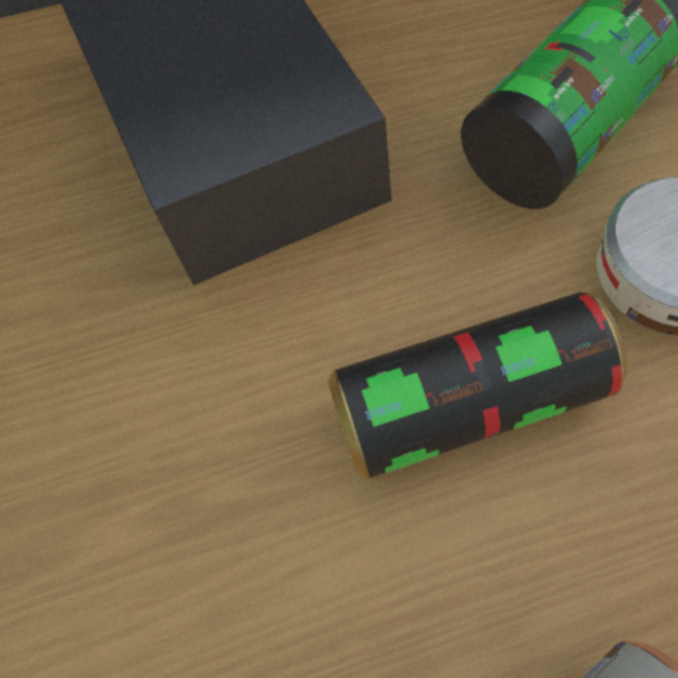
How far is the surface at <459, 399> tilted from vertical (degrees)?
approx. 58°
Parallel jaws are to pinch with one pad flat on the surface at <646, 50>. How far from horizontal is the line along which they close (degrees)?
approx. 44°
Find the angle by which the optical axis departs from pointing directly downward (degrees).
approx. 29°
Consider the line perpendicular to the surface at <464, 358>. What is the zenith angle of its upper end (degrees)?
approx. 5°
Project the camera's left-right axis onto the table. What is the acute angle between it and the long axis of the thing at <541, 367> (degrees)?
approx. 16°
